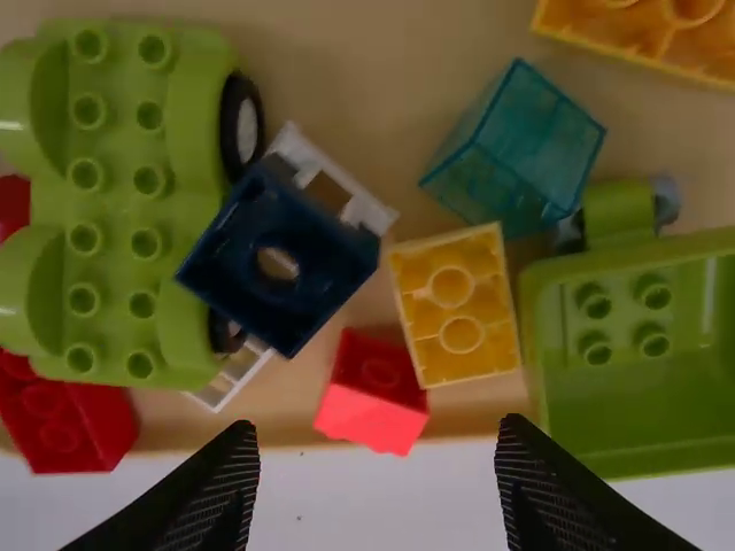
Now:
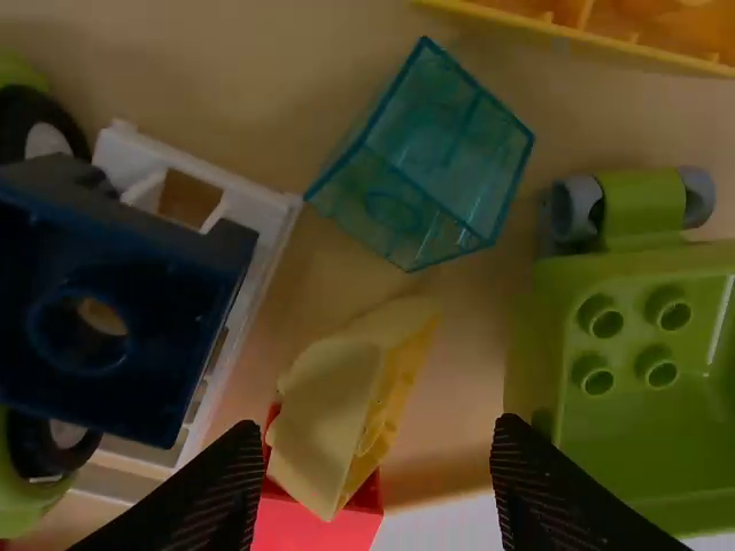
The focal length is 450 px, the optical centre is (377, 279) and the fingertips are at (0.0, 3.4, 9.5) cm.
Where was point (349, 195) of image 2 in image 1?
[455, 182]
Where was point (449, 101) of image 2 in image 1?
[535, 106]
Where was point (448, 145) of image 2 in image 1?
[536, 139]
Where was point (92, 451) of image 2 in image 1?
[243, 344]
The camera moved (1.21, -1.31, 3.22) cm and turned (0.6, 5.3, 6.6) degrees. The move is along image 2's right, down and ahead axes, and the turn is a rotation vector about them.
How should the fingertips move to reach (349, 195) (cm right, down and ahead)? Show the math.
Match in image 1: (455, 182)
Lens distortion: small
Without the rotation = (455, 182) rotated by (-0.6, -5.3, -6.6) degrees = (401, 182)
Parallax in x = 401 - 349 = 52 px
Pixels from centre = 401 - 377 = 24 px
Depth = (focal length * move right - pixels from centre * move ahead) / parallax = (450 * 1.21 - 24 * 3.22) / 52 = (544.5 - 77.28) / 52 = 467.22 / 52 = 9.0 cm
Right of the camera = (x - centre x) * depth / focal length = (349 - 377) * 9.0 / 450 = -0.6 cm
Down from the camera = (y - centre y) * depth / focal length = (195 - 279) * 9.0 / 450 = -1.7 cm
From the fingertips = (right, down, depth) - fingertips = (-0.6, -1.7, 9.0) - (0.0, 3.4, 9.5) = (-0.6, -5.1, -0.5) cm
Would closing now pinch that exact spot? no
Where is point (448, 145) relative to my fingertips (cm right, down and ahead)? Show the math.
Match in image 1: (536, 139)
Lens distortion: small
Without the rotation = (536, 139) rotated by (-0.6, -5.3, -6.6) degrees = (474, 133)
Parallax in x = 474 - 448 = 26 px
Pixels from centre = 474 - 377 = 97 px
Depth = (focal length * move right - pixels from centre * move ahead) / parallax = (450 * 1.21 - 97 * 3.22) / 26 = (544.5 - 312.34) / 26 = 232.16 / 26 = 8.9 cm
Right of the camera = (x - centre x) * depth / focal length = (448 - 377) * 8.9 / 450 = 1.4 cm
Down from the camera = (y - centre y) * depth / focal length = (145 - 279) * 8.9 / 450 = -2.7 cm
From the fingertips = (right, down, depth) - fingertips = (1.4, -2.7, 8.9) - (0.0, 3.4, 9.5) = (1.4, -6.1, -0.6) cm
Would closing now pinch that exact spot? no
